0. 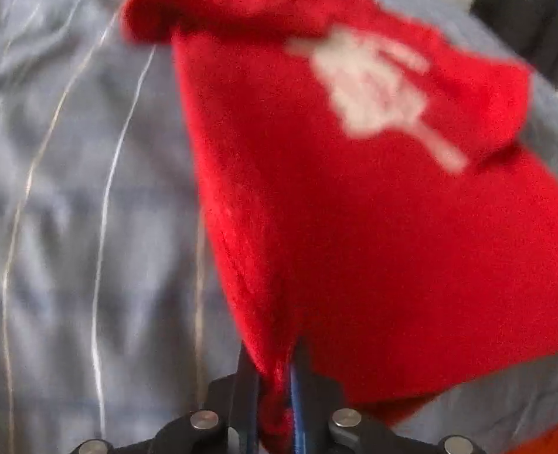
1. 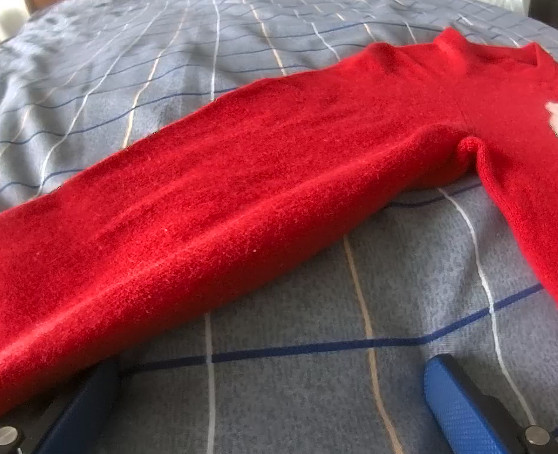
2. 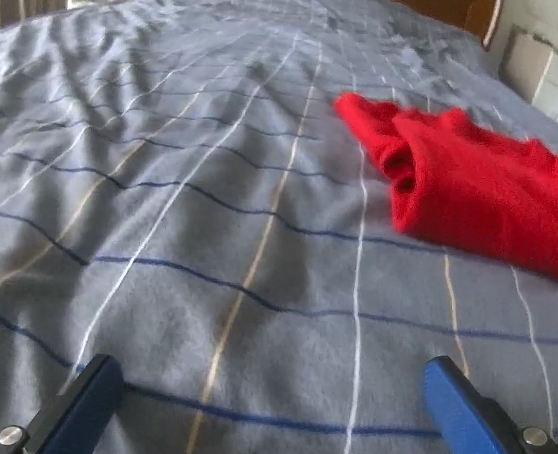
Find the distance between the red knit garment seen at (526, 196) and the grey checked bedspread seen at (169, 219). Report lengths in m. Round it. 0.21
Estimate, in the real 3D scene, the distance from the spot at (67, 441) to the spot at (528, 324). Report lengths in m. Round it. 0.20
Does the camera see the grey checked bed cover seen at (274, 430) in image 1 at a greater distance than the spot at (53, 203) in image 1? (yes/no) no
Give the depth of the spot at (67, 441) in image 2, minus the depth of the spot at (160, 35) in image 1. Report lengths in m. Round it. -0.29
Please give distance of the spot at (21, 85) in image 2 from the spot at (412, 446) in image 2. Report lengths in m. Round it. 0.43
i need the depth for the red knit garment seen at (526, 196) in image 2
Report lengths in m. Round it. 0.19
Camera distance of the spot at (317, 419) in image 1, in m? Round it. 0.07
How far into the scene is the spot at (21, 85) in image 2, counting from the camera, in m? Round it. 0.29
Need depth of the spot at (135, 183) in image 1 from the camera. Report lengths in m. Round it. 0.14
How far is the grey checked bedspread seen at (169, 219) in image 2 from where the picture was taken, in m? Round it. 0.16
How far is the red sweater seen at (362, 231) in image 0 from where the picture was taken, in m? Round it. 0.19
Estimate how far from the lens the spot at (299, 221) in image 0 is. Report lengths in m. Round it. 0.18
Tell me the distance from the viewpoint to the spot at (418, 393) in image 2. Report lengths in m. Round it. 0.11
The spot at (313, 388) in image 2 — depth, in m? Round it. 0.11
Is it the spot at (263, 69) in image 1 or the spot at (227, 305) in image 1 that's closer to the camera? spot at (227, 305) in image 1
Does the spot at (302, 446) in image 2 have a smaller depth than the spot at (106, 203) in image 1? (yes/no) yes
